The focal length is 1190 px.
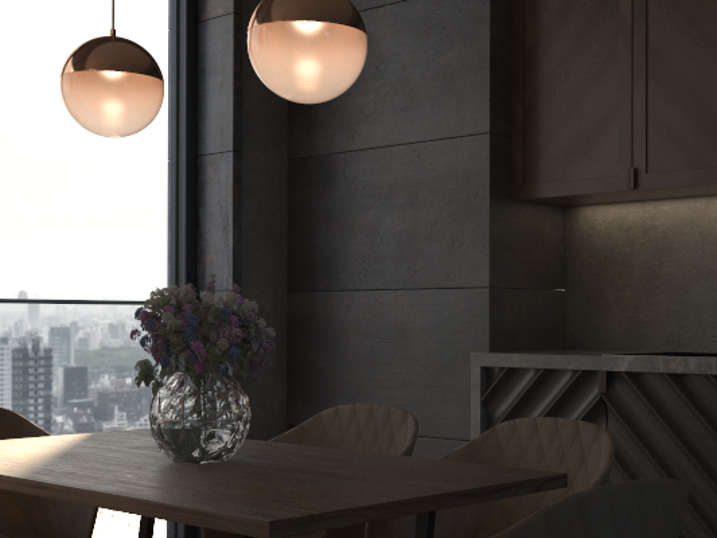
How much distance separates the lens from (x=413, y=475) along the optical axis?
234 centimetres

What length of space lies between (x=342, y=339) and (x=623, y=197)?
1.40 meters

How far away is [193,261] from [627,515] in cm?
382

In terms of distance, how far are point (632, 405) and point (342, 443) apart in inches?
45.1

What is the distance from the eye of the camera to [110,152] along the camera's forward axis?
16.9 feet

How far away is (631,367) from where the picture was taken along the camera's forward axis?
13.0 feet

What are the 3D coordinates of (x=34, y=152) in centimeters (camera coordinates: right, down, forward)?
(-129, -46, 491)

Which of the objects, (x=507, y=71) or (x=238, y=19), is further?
(x=238, y=19)

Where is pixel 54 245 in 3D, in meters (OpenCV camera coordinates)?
(-1.22, -0.09, 4.95)

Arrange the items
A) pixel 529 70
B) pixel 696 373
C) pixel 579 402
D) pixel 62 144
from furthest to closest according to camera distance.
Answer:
pixel 62 144, pixel 529 70, pixel 579 402, pixel 696 373

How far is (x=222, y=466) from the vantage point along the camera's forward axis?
2.52 metres

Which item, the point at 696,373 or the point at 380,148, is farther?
the point at 380,148

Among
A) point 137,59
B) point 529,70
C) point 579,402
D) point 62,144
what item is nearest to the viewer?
point 137,59

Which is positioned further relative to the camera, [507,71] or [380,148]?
[380,148]

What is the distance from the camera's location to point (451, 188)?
187 inches

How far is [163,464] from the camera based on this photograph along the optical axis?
2.56m

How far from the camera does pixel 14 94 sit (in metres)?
4.86

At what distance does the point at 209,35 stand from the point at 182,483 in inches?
135

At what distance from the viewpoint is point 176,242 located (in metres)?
5.36

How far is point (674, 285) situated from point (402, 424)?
5.59 ft

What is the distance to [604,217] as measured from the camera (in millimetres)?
4779

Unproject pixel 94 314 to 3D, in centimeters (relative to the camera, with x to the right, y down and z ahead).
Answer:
(-109, 19, 507)

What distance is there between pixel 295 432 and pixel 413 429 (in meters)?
0.41
